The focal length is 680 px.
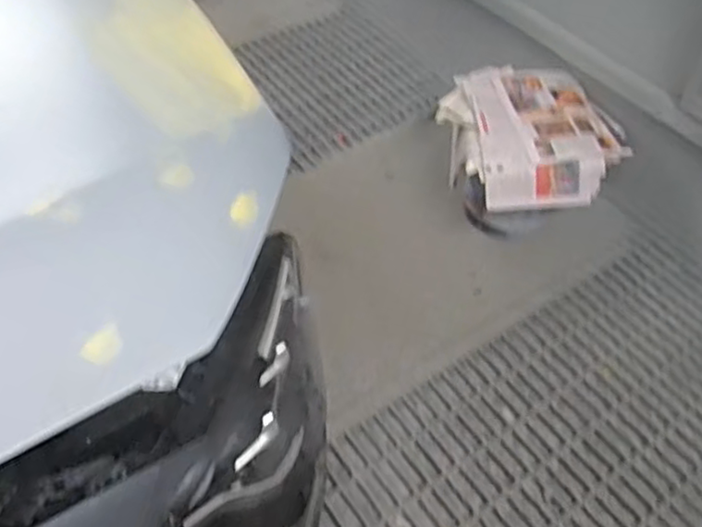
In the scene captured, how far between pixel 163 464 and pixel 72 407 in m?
0.141

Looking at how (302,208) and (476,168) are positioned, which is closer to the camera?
(476,168)

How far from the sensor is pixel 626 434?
1461 millimetres

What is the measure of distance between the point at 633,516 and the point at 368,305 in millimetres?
756

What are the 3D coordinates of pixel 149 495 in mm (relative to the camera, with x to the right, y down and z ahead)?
(-189, 218, 660)

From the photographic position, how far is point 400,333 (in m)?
1.647

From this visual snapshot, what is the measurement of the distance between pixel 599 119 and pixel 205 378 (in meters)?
1.258

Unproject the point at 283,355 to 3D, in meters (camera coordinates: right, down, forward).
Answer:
(-0.086, 0.118, 0.888)

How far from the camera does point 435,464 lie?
4.719 ft

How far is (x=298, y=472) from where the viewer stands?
0.834 metres

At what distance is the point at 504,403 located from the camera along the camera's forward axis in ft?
4.988

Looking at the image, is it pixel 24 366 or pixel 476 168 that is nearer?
pixel 24 366

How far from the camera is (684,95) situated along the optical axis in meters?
1.474

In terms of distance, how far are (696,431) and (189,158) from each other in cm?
125.7

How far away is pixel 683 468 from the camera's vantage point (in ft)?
4.574

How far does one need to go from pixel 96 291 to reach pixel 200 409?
0.626 ft

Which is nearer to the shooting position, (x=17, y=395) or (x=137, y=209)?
(x=17, y=395)

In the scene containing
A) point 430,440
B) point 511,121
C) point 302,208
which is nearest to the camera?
point 430,440

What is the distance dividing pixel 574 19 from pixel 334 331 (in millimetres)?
959

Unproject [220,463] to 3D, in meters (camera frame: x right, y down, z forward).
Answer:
(-0.135, 0.208, 0.726)

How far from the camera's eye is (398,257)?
1.798 m

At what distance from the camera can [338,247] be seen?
6.002 ft

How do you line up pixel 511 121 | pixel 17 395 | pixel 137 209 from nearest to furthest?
pixel 17 395 < pixel 137 209 < pixel 511 121
